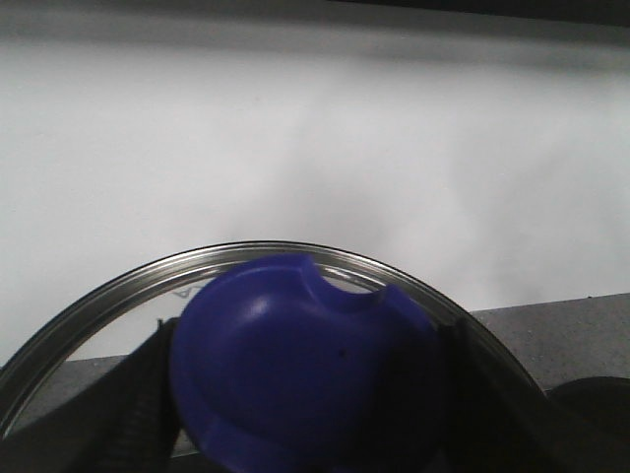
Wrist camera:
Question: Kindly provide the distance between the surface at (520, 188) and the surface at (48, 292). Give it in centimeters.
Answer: ~38.5 cm

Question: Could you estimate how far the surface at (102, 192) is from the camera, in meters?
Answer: ~0.319 m

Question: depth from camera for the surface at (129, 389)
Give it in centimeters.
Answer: ~7.9 cm

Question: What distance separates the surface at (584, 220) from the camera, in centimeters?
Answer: ~47.3 cm

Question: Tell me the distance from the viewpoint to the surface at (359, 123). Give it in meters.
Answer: ~0.343 m

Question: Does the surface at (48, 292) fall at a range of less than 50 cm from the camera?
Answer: yes

